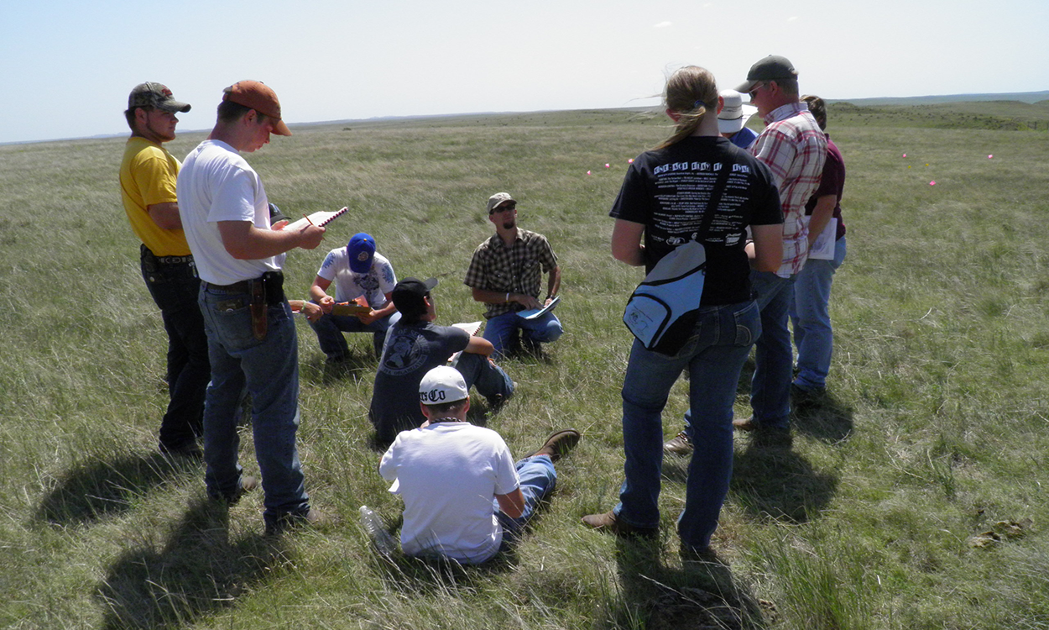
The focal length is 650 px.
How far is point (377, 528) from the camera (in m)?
3.146
